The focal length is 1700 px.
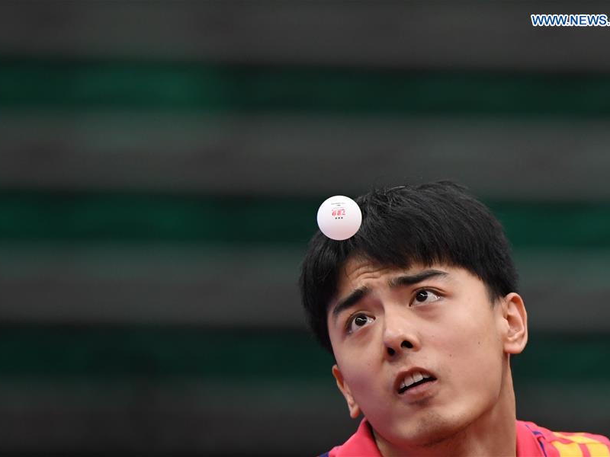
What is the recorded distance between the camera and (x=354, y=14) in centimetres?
1892

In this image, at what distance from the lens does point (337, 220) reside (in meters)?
6.37

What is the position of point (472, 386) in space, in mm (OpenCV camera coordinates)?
(603, 570, 6116)

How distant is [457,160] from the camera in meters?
18.8

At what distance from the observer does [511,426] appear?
672 centimetres

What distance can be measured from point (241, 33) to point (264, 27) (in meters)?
0.28

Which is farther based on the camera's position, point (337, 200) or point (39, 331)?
point (39, 331)

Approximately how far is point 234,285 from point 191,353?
917 mm

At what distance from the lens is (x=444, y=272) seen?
6.37 metres

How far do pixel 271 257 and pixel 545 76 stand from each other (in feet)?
12.4

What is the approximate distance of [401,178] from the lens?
18514 millimetres

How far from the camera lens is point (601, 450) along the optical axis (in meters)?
7.24

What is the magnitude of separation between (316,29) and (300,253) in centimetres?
252

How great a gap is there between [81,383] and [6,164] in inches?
103

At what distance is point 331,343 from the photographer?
6941 millimetres

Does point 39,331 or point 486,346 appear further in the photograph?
point 39,331

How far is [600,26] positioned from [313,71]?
330 centimetres

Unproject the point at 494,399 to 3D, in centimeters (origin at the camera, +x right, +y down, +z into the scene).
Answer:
(71, 64, 635)

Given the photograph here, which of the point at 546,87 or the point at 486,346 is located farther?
the point at 546,87

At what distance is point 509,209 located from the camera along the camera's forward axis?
19.0 metres

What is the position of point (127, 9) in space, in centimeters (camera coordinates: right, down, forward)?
(-198, -244, 1893)
